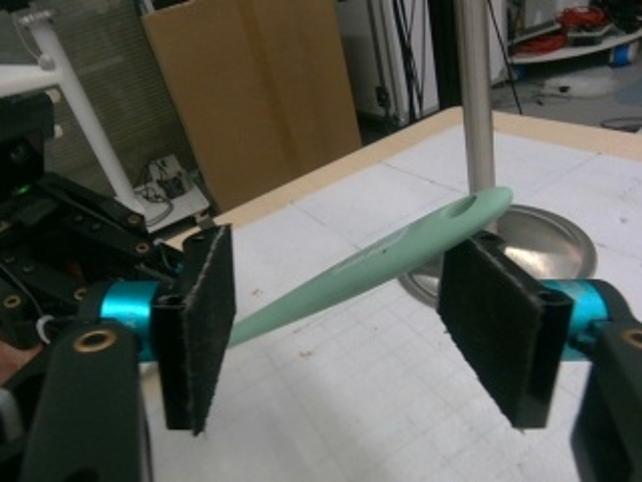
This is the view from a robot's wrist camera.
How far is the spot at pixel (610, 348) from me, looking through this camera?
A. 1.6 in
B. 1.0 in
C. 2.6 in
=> C. 2.6 in
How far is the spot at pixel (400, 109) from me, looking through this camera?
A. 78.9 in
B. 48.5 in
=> A. 78.9 in
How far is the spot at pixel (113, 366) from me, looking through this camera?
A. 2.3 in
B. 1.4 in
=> A. 2.3 in
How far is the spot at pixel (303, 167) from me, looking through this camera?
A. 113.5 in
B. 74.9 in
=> B. 74.9 in
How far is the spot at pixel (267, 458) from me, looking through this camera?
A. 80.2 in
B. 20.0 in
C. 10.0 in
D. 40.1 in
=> C. 10.0 in
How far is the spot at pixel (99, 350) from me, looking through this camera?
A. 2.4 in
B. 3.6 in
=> A. 2.4 in
